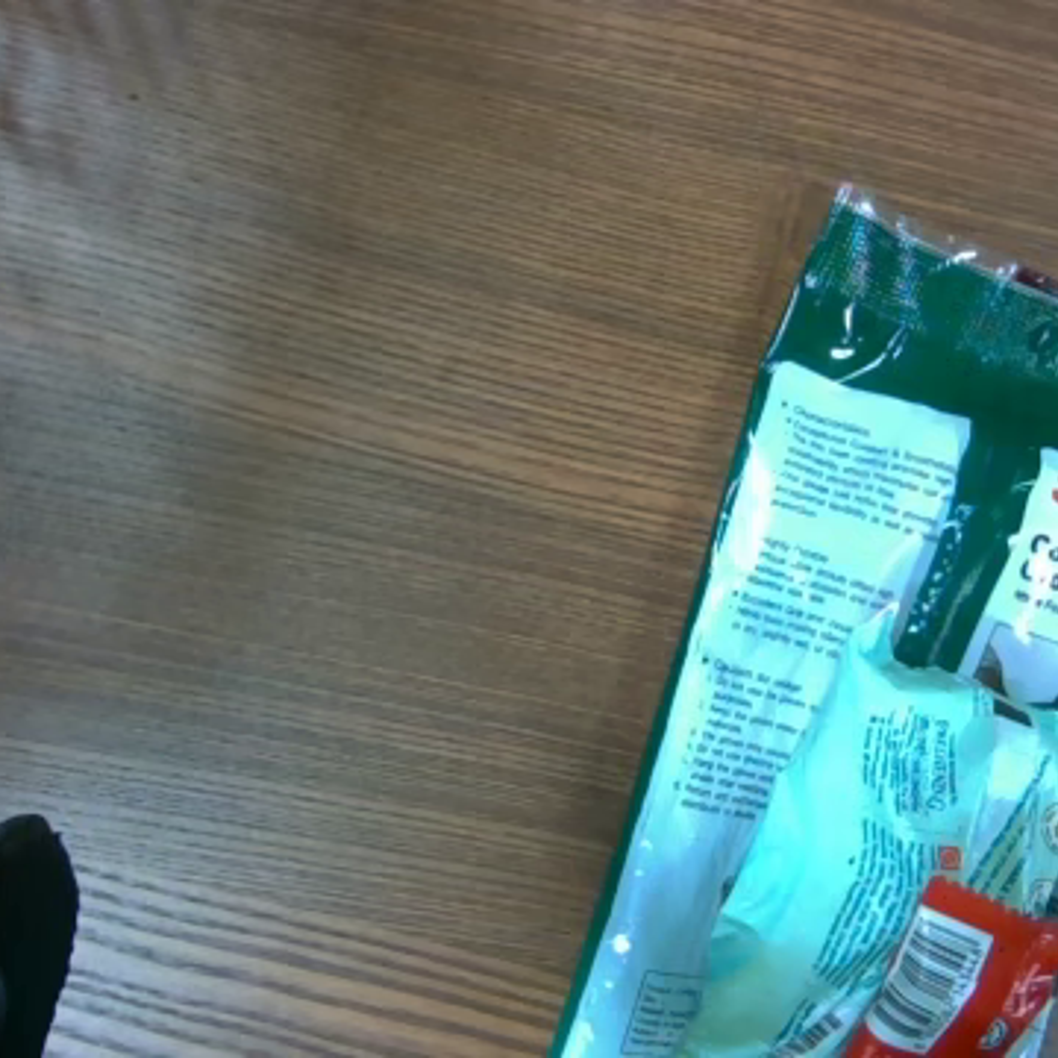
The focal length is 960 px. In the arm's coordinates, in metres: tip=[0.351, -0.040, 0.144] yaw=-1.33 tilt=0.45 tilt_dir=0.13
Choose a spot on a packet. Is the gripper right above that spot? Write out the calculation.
Packet: at (953, 368)
Where the gripper would land: (535, 657)
Error right in the image ≈ 0.106 m
Error up in the image ≈ 0.076 m
Image right, in the arm's axes = (cos(yaw), sin(yaw)) = (cos(-1.33), sin(-1.33)) = (0.238, -0.971)
Image up, in the arm's axes = (-sin(yaw), cos(yaw)) = (0.971, 0.238)
Move = error right × image right + error up × image up = 0.106 × (0.238, -0.971) + 0.076 × (0.971, 0.238) = (0.099, -0.085) m
Goal = tip + move = (0.351, -0.040) + (0.099, -0.085) = (0.450, -0.125) m
Distance to move = √(0.099² + (-0.085)²) = 0.130 m
Lined up (within 0.02 m)? 0.130 ≥ 0.02, so no
